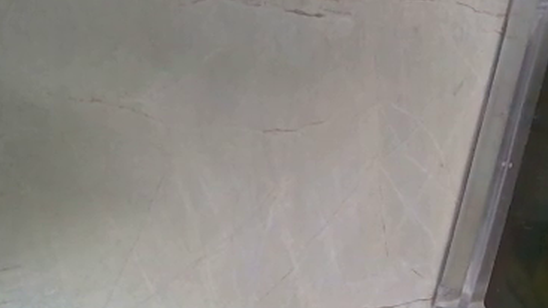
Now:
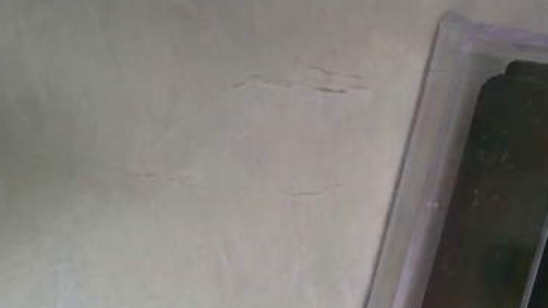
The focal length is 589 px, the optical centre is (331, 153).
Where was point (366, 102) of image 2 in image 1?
[347, 29]
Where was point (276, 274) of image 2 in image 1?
[249, 220]
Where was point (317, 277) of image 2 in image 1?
[295, 225]
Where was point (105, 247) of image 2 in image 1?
[45, 182]
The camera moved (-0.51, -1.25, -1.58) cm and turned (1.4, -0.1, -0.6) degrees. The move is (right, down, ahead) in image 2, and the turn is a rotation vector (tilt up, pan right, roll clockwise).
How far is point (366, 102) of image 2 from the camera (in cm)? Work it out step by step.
Same point in image 1: (347, 29)
Lens distortion: small
With the camera's turn undone = (347, 29) rotated by (-1.4, 0.1, 0.6) degrees = (349, 44)
Shift in y = 44 - 102 = -58 px
Pixels from centre = 44 - 153 = -109 px
Depth = (focal length · move down - pixels from centre · move ahead) / shift = (589 · (-1.25) - (-109) · (-1.58)) / (-58) = (-736.25 - 172.22) / (-58) = -908.47 / (-58) = 15.7 cm
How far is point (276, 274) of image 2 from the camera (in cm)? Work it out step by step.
Same point in image 1: (249, 220)
Lens distortion: small
With the camera's turn undone = (249, 220) rotated by (-1.4, 0.1, 0.6) degrees = (249, 234)
Shift in y = 234 - 274 = -40 px
Pixels from centre = 234 - 153 = 81 px
Depth = (focal length · move down - pixels from centre · move ahead) / shift = (589 · (-1.25) - 81 · (-1.58)) / (-40) = (-736.25 - (-127.98)) / (-40) = -608.27 / (-40) = 15.2 cm
